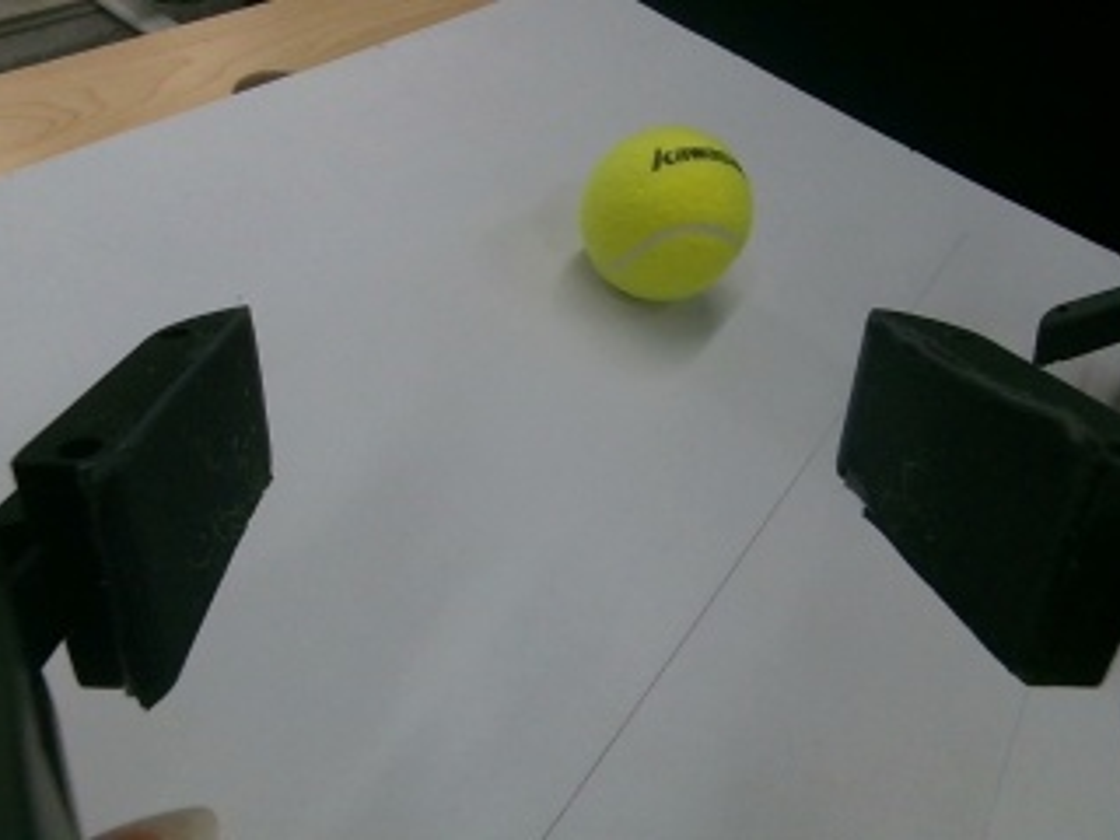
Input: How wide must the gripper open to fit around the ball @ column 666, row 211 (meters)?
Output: roughly 0.064 m
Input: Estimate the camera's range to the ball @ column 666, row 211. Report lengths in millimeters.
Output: roughly 272 mm
